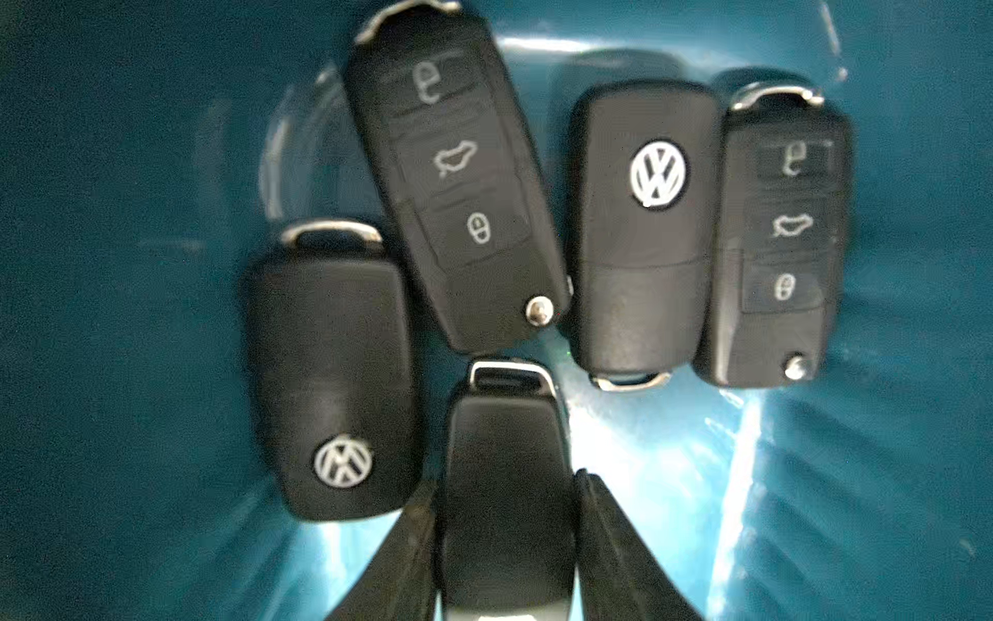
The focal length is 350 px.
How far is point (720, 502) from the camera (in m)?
0.11
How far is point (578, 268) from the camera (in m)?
0.07
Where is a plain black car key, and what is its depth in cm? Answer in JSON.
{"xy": [787, 143], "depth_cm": 7.4}
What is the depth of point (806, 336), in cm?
8.3
